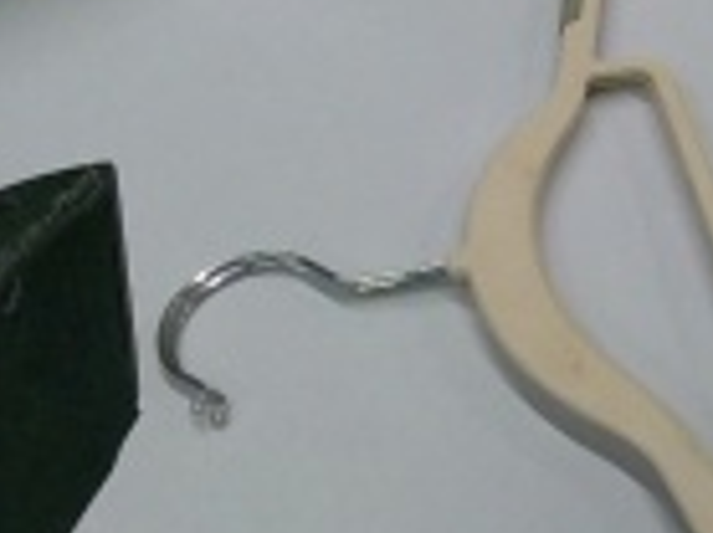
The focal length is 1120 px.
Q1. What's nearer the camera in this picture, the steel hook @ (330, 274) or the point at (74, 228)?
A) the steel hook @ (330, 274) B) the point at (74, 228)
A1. B)

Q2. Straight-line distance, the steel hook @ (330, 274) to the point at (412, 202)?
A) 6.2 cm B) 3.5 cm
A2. B)

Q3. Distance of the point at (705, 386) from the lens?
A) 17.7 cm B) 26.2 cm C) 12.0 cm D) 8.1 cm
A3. B)

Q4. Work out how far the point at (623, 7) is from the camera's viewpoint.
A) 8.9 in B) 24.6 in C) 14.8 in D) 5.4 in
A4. C)

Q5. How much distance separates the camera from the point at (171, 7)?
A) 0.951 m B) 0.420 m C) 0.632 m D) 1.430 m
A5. B)

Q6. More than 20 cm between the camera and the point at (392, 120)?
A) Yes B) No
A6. A)

